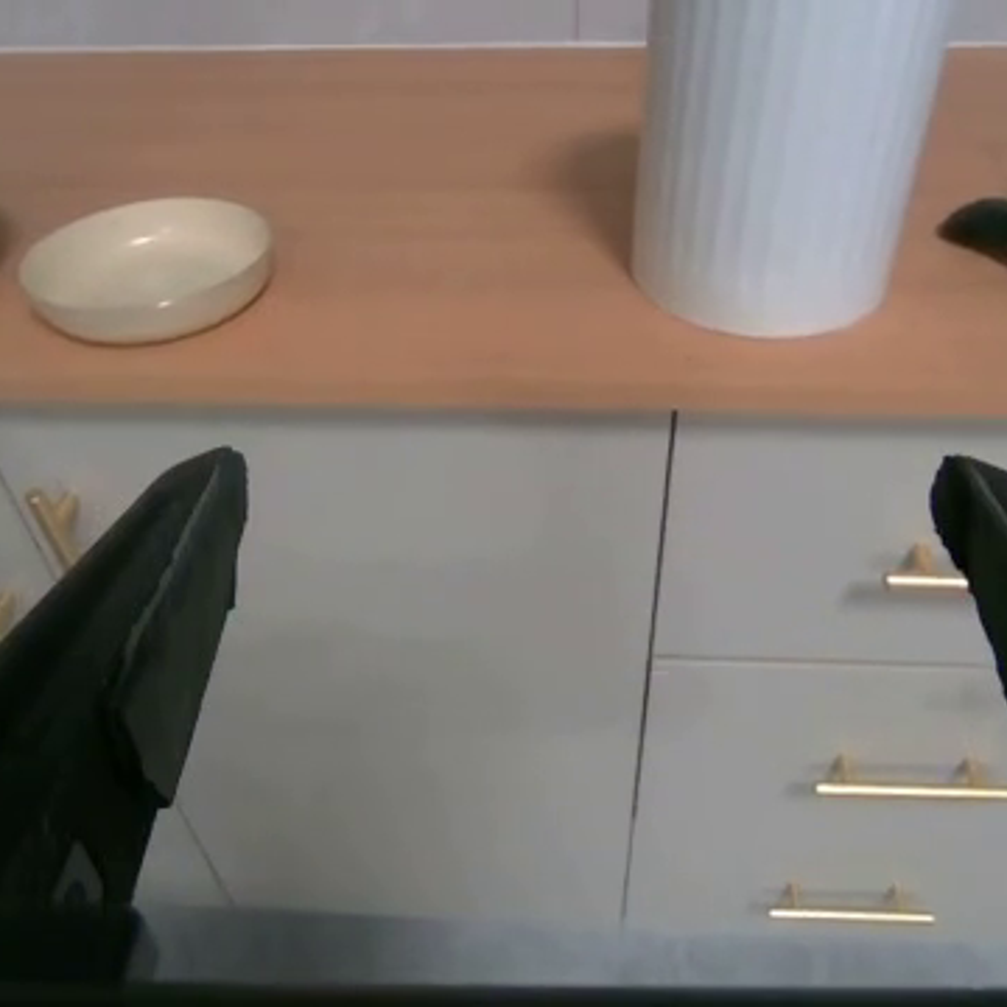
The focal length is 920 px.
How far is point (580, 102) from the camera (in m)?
0.718
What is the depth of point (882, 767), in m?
0.670
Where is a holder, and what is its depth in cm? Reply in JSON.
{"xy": [787, 155], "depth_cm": 39.1}
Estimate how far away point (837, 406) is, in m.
0.427
